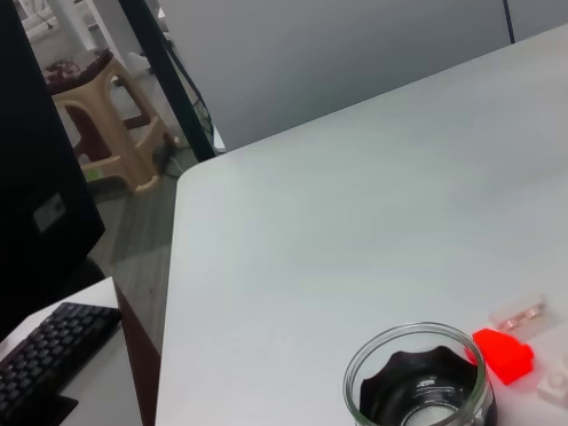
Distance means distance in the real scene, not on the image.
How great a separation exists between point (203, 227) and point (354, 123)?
199mm

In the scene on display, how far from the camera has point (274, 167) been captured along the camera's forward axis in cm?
71.5

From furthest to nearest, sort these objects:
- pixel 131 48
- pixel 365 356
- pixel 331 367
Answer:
pixel 131 48, pixel 331 367, pixel 365 356

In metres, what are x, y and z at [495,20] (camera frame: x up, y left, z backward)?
(0.237, -0.259, -0.847)

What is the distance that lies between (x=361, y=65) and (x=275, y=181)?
0.830ft

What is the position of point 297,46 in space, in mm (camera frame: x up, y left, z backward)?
(203, -16, -842)

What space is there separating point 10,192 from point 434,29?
0.542m

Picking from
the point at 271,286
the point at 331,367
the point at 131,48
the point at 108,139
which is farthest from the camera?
the point at 131,48

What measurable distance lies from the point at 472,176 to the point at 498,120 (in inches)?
3.44

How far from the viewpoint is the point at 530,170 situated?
21.65 inches

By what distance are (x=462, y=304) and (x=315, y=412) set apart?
0.120 metres

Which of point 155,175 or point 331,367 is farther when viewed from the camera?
point 155,175

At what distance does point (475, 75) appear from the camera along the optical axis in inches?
28.25

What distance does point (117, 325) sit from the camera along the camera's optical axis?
37.89 inches

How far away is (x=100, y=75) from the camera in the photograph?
2.402m

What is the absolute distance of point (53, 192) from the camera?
889mm

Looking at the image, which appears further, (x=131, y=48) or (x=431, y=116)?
(x=131, y=48)

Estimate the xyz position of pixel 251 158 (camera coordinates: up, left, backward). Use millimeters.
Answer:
(59, 35, -752)

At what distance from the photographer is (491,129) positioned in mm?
620

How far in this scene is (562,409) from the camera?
0.368m

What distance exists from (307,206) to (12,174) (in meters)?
0.391

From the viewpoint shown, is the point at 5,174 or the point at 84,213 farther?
the point at 84,213

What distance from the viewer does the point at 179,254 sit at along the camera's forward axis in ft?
2.109
